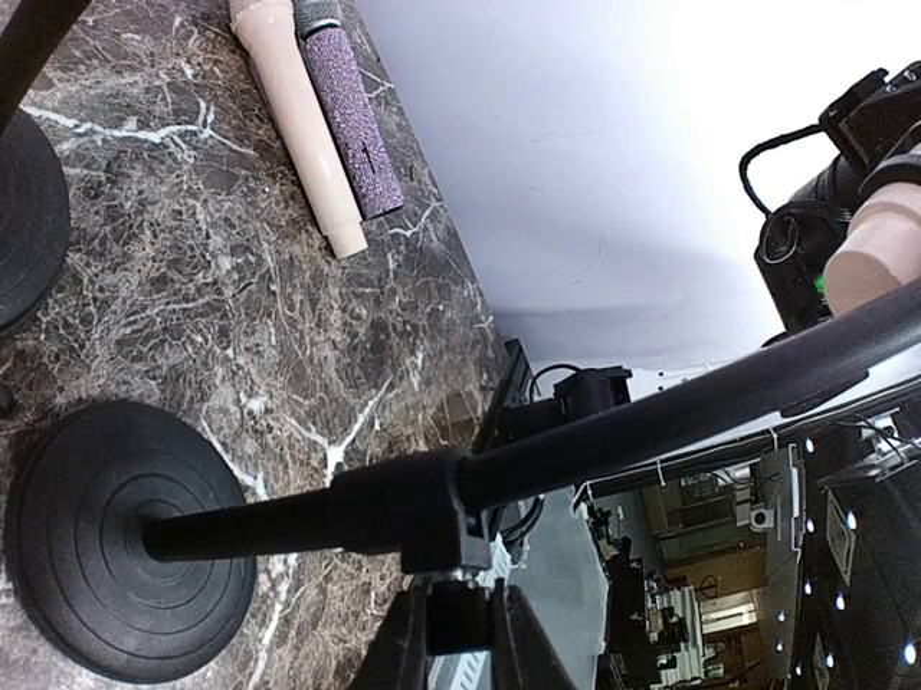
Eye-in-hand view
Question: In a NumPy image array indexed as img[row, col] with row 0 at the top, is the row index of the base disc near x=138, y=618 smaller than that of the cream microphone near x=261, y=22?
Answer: no

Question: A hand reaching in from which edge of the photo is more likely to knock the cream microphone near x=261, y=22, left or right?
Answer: left

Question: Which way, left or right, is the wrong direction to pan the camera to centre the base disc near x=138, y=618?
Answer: right

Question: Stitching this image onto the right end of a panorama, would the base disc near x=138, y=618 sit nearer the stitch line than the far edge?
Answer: yes

